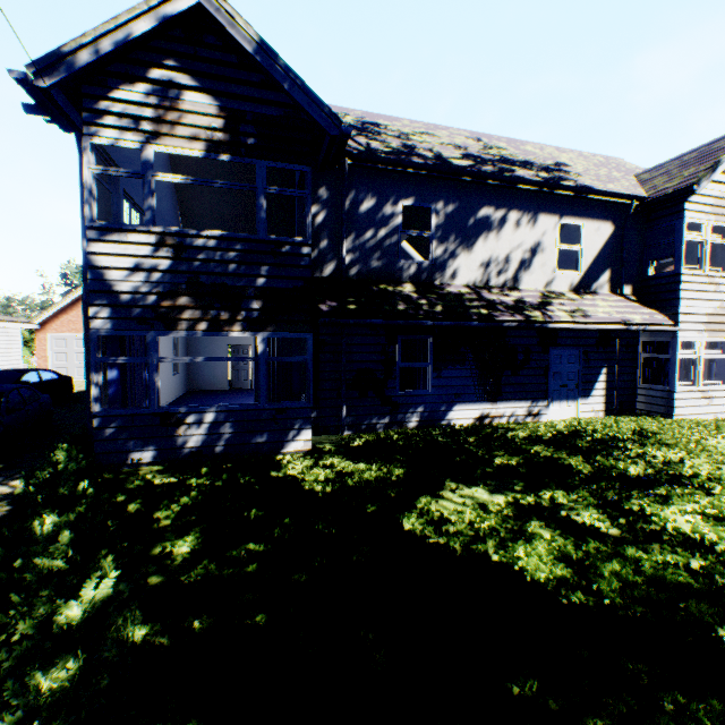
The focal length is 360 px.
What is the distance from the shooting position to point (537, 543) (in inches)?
188

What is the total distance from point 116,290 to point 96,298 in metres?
0.36

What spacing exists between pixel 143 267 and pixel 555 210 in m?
11.0

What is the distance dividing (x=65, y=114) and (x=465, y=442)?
10.2 meters

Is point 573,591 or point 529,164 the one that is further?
point 529,164

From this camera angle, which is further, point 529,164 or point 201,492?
point 529,164

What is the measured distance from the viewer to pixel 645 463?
7.71 metres

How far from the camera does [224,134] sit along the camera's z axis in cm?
720

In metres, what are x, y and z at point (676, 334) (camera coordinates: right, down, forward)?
(9.38, -0.83, 10.82)

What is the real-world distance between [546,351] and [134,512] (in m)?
10.9

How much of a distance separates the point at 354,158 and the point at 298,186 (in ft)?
4.90

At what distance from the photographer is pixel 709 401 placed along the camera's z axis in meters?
11.3

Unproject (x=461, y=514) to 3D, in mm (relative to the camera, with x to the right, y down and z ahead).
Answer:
(1453, 2233, 5312)

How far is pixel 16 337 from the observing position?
67.8ft

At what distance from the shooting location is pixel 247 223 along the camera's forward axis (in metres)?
17.0

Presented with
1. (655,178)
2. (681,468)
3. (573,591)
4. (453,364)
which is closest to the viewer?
(573,591)

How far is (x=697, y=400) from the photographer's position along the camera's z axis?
11172mm

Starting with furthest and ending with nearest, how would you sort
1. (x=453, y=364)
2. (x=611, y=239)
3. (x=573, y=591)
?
(x=611, y=239)
(x=453, y=364)
(x=573, y=591)

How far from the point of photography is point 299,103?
707 cm

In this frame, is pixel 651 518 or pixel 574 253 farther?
pixel 574 253

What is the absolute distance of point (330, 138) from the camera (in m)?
7.40

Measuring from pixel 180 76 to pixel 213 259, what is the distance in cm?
347

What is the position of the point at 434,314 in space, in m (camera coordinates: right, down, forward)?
(1.71, -1.14, 8.61)
